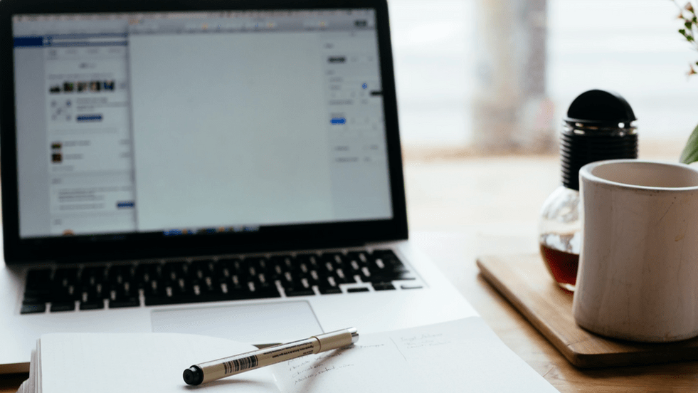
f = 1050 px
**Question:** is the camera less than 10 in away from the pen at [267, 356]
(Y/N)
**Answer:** N.

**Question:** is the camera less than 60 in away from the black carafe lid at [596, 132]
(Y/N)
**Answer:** Y.

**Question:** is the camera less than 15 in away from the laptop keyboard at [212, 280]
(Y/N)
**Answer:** N.

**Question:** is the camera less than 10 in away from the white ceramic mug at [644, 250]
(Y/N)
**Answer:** N.

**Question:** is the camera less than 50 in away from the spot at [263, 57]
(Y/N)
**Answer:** Y.

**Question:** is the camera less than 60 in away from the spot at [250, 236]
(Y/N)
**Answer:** Y.

